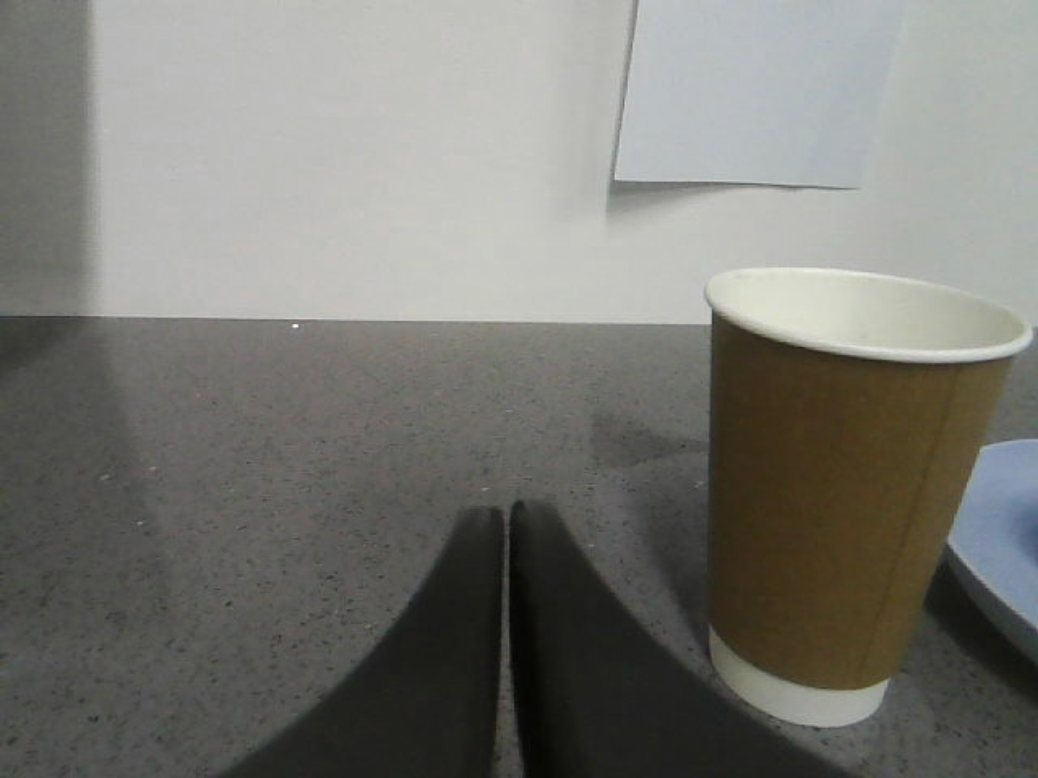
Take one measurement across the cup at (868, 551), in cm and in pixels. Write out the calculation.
True span ≈ 14.4 cm
Edge pixels: (868, 274), (868, 715)
Span in pixels = 715 - 274 = 441 px
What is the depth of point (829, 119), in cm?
60.1
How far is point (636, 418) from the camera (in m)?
0.47
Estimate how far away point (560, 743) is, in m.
0.07
